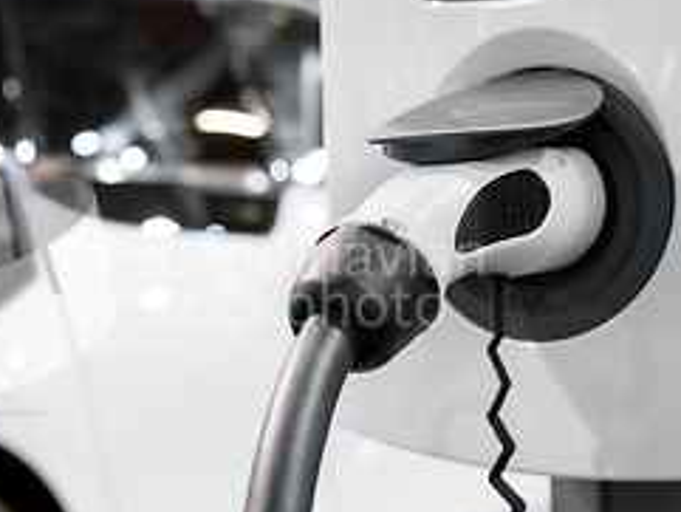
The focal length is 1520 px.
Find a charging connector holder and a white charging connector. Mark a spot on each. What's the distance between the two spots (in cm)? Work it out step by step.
Charging connector holder: pixel (569, 128), depth ≈ 74.3 cm
White charging connector: pixel (495, 213), depth ≈ 75.5 cm
Gap across the image ≈ 5.3 cm
Depth gap = 75.5 - 74.3 = 1.2 cm
Total distance = √(gap across the image² + depth gap²) = √(5.3² + 1.2²) = 5.4 cm
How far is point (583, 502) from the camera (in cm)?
86.7
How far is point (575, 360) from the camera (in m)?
0.792
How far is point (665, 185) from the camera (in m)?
0.767
